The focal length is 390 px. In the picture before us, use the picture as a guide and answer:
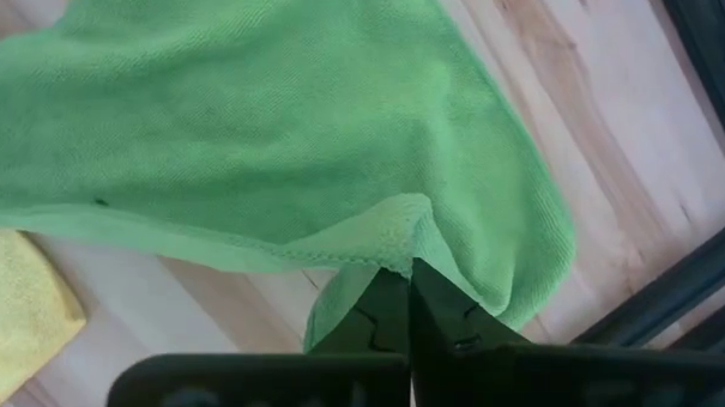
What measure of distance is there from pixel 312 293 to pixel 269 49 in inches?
5.99

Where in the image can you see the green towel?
(397, 229)

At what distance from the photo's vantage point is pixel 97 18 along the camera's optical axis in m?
0.211

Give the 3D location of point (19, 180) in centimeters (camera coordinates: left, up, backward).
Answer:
(19.4, 1.3, -21.6)

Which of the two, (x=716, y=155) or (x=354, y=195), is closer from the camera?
(x=354, y=195)

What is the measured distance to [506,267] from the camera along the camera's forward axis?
0.255m

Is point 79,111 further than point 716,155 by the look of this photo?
No

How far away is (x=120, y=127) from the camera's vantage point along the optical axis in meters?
0.218

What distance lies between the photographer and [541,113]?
0.256 m

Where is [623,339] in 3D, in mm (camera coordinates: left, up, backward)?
(-183, -95, -270)

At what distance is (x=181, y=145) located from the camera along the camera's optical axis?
226 mm

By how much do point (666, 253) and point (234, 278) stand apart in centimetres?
30.8

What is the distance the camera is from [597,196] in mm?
270

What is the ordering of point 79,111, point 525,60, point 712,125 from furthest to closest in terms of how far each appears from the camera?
point 712,125 → point 525,60 → point 79,111

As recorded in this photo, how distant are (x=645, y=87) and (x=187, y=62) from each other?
292 mm

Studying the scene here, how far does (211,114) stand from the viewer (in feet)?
0.732

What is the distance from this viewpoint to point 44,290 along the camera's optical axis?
0.232 metres

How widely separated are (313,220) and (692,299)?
10.64 inches
